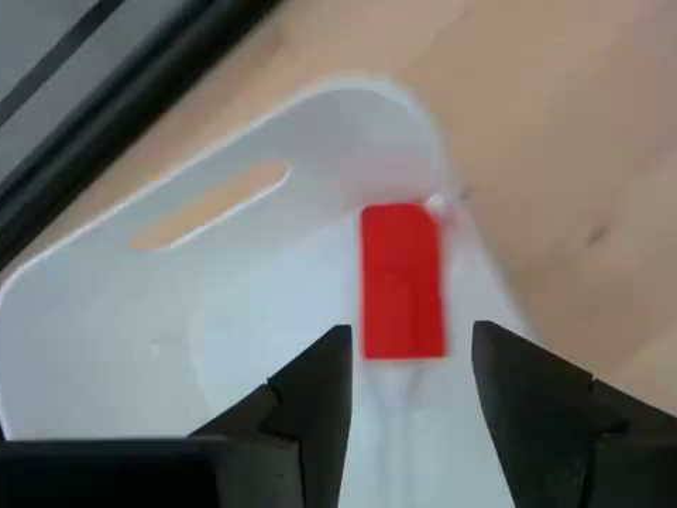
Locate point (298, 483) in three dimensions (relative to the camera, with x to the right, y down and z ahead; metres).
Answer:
(-0.005, 0.029, 0.058)

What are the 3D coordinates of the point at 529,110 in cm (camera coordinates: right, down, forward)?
(7.5, -5.6, 17.5)

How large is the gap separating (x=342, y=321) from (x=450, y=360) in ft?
0.151

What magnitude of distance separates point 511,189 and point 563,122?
0.033 metres

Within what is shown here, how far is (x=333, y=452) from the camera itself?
78 mm

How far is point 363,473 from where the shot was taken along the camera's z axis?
0.584ft

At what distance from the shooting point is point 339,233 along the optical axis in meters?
0.193

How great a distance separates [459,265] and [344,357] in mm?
103

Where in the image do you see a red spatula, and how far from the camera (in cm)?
[404, 280], 17.8 cm

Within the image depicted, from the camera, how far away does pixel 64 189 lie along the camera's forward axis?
0.229 m

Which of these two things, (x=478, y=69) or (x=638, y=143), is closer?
(x=638, y=143)

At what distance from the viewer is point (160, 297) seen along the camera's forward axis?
0.208m

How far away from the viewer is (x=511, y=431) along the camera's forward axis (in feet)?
0.267

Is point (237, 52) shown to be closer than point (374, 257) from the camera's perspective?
No

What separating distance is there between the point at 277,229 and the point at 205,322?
0.178 feet

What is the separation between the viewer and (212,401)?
203mm

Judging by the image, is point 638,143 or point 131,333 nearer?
point 638,143

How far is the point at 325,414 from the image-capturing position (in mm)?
71
